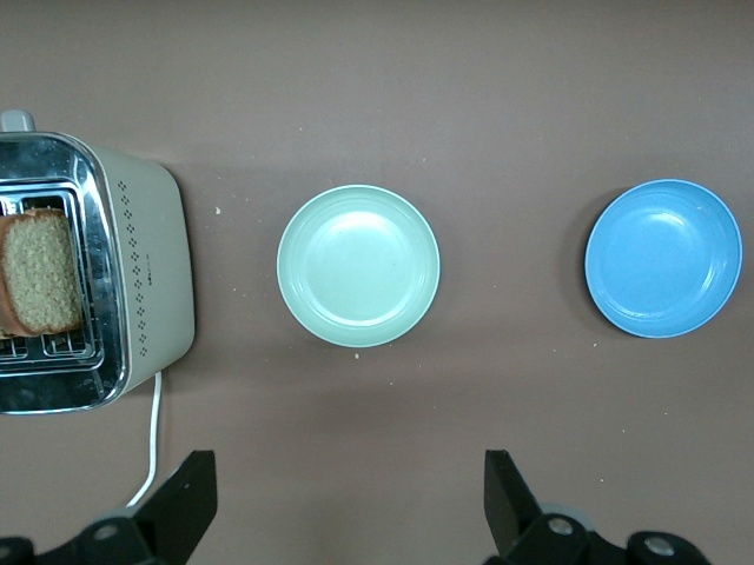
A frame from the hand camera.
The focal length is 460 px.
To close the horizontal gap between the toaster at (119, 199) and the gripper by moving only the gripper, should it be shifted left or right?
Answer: Left
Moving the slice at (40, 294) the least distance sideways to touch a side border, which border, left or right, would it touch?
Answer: Left
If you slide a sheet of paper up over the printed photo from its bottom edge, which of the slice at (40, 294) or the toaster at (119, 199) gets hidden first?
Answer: The slice
